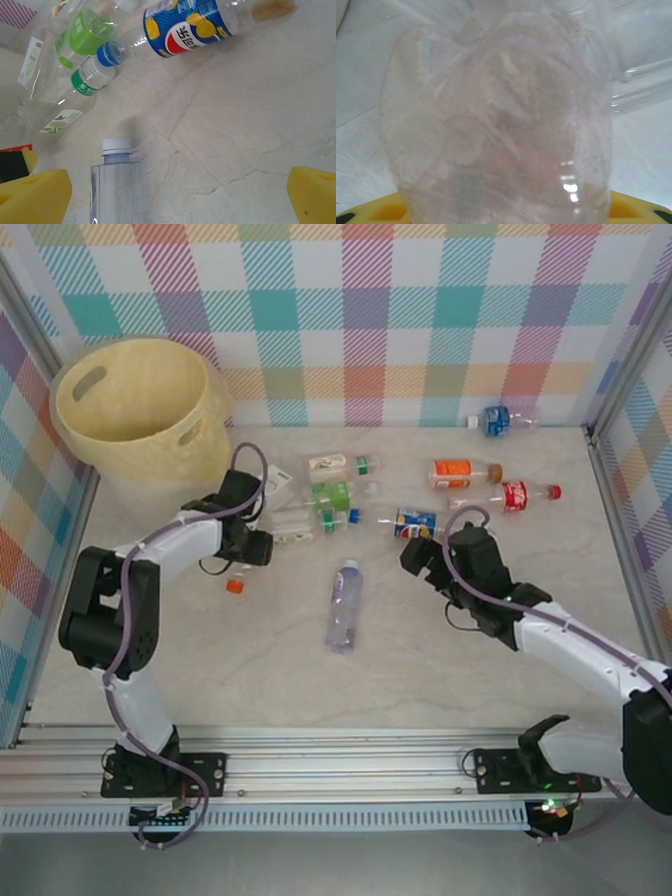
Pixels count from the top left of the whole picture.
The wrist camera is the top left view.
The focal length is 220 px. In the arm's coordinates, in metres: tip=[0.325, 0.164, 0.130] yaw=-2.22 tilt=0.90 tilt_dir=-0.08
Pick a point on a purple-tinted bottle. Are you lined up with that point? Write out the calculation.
Purple-tinted bottle: pixel (113, 185)
Going straight down, the gripper lands at: (255, 166)
Offset right in the picture ≈ -0.131 m
Offset up in the picture ≈ -0.019 m
Picture right, in the arm's axes = (cos(yaw), sin(yaw)) = (cos(-2.22), sin(-2.22)) = (-0.605, -0.797)
Picture up, in the arm's axes = (-sin(yaw), cos(yaw)) = (0.797, -0.605)
Move = offset right × picture right + offset up × picture up = -0.131 × (-0.605, -0.797) + (-0.019) × (0.797, -0.605) = (0.064, 0.116) m
New position = tip + move = (0.325, 0.164) + (0.064, 0.116) = (0.389, 0.280) m
Distance to move = √(0.064² + 0.116²) = 0.132 m
Lined up (within 0.02 m)? 0.132 ≥ 0.02, so no
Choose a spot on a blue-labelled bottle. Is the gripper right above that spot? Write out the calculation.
Blue-labelled bottle: pixel (194, 19)
Going straight down, the gripper lands at: (255, 166)
Offset right in the picture ≈ -0.023 m
Offset up in the picture ≈ 0.123 m
Picture right, in the arm's axes = (cos(yaw), sin(yaw)) = (cos(-2.22), sin(-2.22)) = (-0.605, -0.797)
Picture up, in the arm's axes = (-sin(yaw), cos(yaw)) = (0.797, -0.605)
Move = offset right × picture right + offset up × picture up = -0.023 × (-0.605, -0.797) + 0.123 × (0.797, -0.605) = (0.112, -0.056) m
New position = tip + move = (0.325, 0.164) + (0.112, -0.056) = (0.437, 0.108) m
Distance to move = √(0.112² + (-0.056)²) = 0.125 m
Lined up (within 0.02 m)? 0.125 ≥ 0.02, so no
